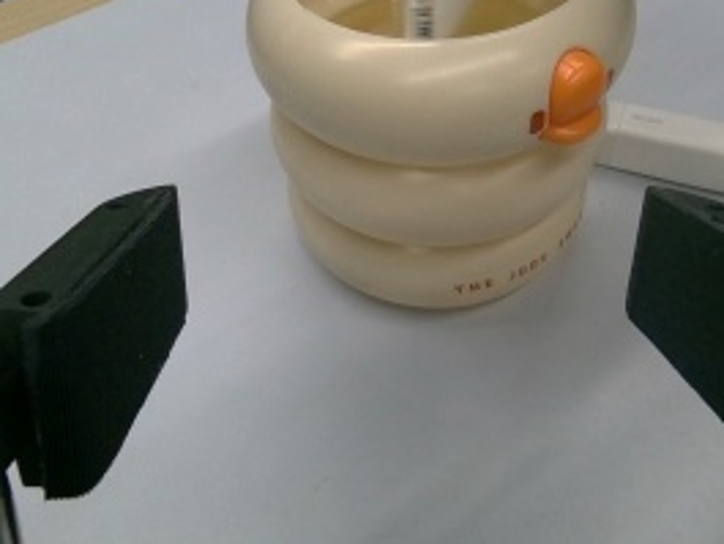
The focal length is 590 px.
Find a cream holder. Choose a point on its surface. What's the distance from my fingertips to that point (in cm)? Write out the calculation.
Where the fingertips would meet: pixel (422, 250), depth ≈ 11.2 cm
Cream holder: pixel (438, 184), depth ≈ 14.8 cm
Forward = object depth − fingertip depth = 14.8 − 11.2 = 3.6 cm
Right of the fingertips ≈ 0.7 cm
Down from the fingertips ≈ -1.4 cm
Total distance = √(forward² + right² + down²) = √(3.6² + 0.7² + (-1.4)²) = 3.9 cm
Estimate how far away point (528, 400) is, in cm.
17.5
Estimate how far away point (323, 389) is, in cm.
18.2
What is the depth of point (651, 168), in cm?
21.9
